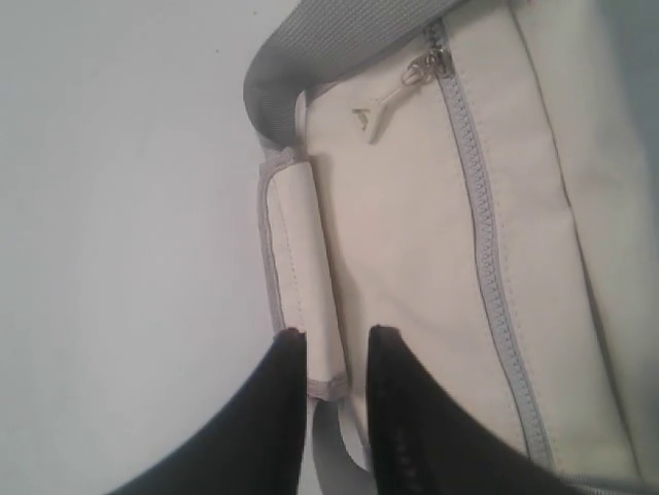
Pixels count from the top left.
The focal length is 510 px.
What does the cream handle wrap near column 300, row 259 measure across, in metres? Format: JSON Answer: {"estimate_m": 0.034}
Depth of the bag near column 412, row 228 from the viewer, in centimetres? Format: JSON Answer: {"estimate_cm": 23.5}
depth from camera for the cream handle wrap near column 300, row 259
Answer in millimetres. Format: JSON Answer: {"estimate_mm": 255}
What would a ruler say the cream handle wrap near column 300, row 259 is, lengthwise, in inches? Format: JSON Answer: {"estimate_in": 4.8}
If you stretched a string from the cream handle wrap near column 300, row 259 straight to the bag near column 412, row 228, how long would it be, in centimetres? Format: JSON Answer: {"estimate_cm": 5.9}
